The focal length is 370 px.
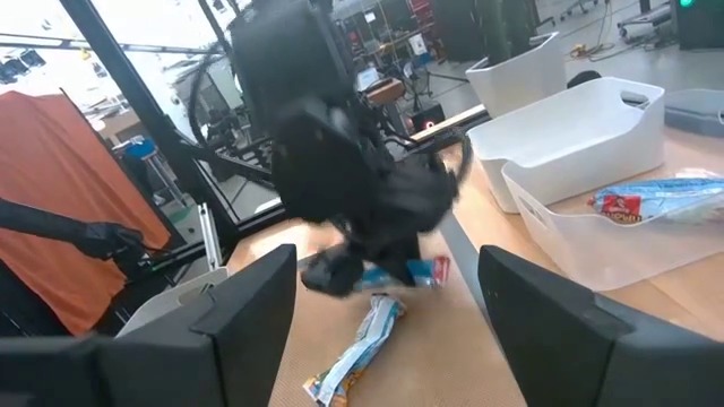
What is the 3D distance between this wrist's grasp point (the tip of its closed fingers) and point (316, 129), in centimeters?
13.4

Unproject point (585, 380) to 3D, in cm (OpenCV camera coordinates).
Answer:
(4.1, 3.3, 6.6)

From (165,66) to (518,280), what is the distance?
483.2 centimetres

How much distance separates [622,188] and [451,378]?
0.248 m

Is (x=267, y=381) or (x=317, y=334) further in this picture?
(x=317, y=334)

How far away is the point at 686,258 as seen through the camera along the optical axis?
291mm

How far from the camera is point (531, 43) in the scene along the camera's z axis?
1.892 feet

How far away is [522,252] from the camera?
0.382m

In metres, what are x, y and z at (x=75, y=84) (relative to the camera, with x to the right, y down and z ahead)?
(-3.043, -1.251, 3.860)

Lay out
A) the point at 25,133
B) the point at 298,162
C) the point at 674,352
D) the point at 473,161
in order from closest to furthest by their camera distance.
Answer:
the point at 674,352, the point at 298,162, the point at 473,161, the point at 25,133

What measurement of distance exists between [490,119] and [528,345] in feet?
2.404

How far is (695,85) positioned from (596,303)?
3.239m

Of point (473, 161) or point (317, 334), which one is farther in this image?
point (473, 161)

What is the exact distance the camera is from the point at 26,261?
7.067 feet

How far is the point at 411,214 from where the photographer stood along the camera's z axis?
283 mm

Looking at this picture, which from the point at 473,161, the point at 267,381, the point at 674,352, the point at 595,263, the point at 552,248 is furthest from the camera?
the point at 473,161

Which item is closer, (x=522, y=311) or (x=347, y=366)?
(x=522, y=311)

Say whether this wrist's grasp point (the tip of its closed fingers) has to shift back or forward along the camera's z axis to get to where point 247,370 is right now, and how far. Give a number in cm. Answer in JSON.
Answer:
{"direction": "back", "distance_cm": 4.3}

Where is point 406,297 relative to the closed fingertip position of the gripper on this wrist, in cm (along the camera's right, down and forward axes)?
(4.0, 8.7, 29.2)

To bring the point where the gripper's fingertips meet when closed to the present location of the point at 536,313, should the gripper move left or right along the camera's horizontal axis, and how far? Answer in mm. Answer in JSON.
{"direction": "right", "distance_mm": 28}

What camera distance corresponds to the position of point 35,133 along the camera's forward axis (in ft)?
8.391

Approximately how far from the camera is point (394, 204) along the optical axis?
0.281 meters

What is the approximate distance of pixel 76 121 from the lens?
303.2 centimetres

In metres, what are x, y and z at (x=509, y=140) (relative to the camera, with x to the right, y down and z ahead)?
(0.214, -0.088, 0.525)

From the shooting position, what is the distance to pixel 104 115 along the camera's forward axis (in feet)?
12.449

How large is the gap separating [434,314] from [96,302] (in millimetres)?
2959

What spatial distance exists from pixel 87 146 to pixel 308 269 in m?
3.551
